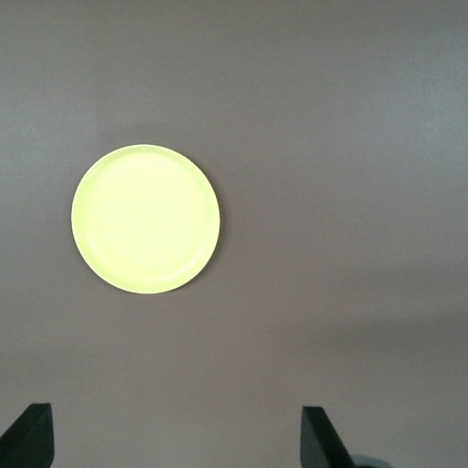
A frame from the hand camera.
Grasp planning: width of the yellow plate? (in mm) A rough figure will do. Answer in JSON. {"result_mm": 185}
At what distance from the camera does the yellow plate appear? (in mm) A rough figure will do. Answer in JSON. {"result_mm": 530}
